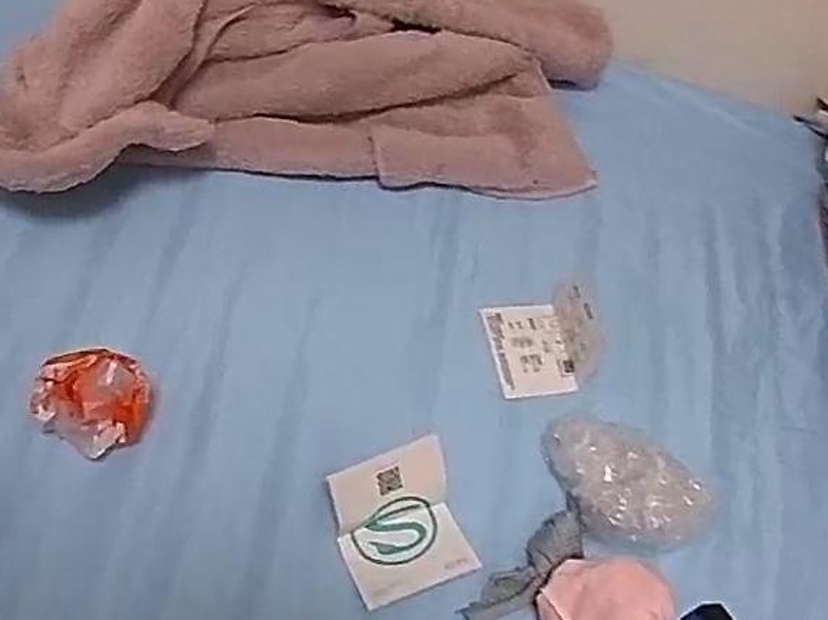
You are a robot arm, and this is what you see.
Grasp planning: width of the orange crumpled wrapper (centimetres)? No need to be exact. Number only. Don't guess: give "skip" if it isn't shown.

9

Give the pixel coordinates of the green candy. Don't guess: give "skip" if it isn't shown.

skip

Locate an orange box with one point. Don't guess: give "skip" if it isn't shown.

skip

